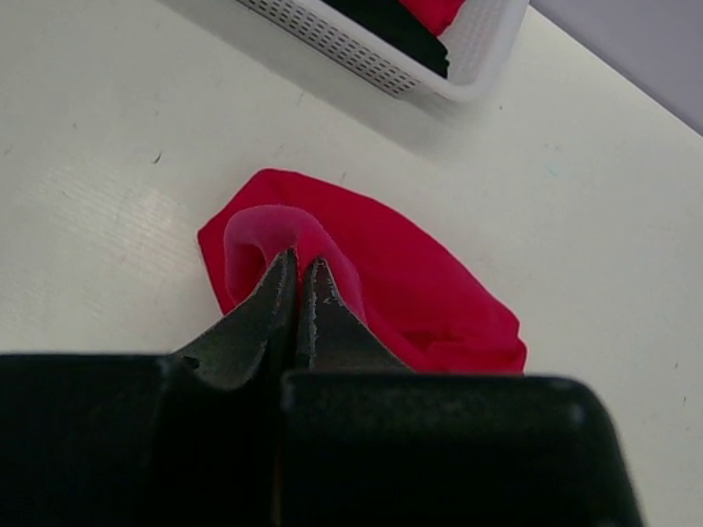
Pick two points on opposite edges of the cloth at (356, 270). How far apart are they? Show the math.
Real size ≈ 29.8 cm
Edges: (206, 225), (519, 320)
Size in the image = √((519 − 206)² + (320 − 225)²) = 327 px
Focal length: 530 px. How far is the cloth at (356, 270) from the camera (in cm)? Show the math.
Depth = focal length × real size ÷ size in the image = 530 × 29.8 ÷ 327 = 48.3 cm
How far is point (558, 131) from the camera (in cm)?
60.0
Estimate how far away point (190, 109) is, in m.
0.466
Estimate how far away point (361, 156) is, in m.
0.512
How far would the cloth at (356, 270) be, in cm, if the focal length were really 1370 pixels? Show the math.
Depth = focal length × real size ÷ size in the image = 1370 × 29.8 ÷ 327 = 124.9 cm
